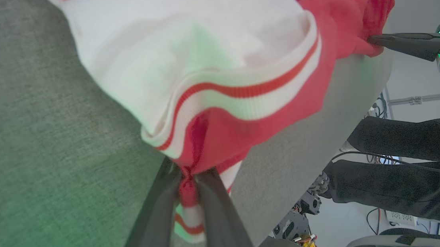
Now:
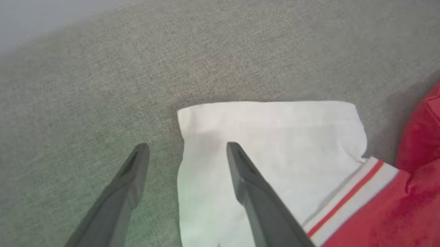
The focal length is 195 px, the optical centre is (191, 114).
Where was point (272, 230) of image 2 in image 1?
on the gripper
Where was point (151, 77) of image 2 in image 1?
out of view
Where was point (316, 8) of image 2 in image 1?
out of view
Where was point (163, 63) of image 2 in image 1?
out of view
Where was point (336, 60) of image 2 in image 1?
out of view
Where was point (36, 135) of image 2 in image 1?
out of view
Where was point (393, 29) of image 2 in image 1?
out of view
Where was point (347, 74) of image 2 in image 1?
out of view
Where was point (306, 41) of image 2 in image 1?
out of view
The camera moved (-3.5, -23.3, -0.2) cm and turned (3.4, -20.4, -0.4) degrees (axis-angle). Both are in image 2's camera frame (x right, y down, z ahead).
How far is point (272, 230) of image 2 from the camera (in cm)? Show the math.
Same point in image 1: it moves with the camera, so can't triangulate
Depth by eye: about 6.1 cm
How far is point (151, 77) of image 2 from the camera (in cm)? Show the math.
Same point in image 1: out of view, so can't triangulate
Depth by eye: about 16.4 cm
